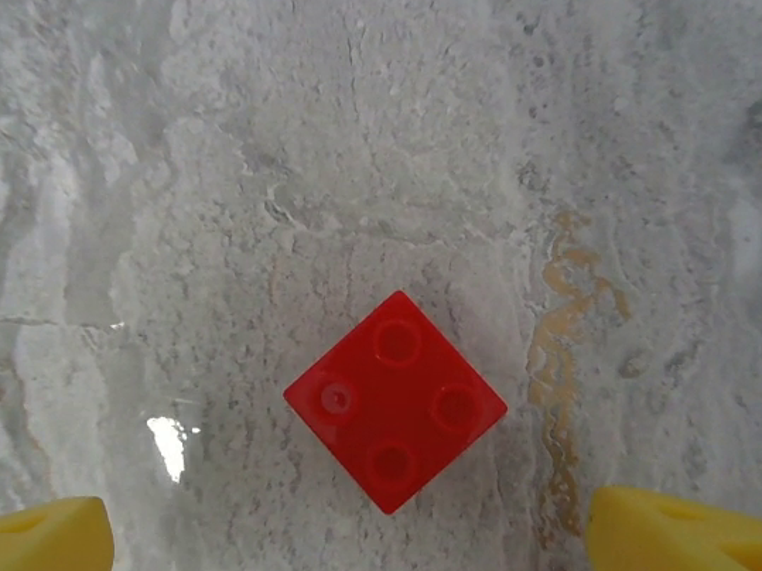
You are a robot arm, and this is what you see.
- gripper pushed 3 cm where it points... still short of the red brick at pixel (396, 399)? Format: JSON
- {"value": false}
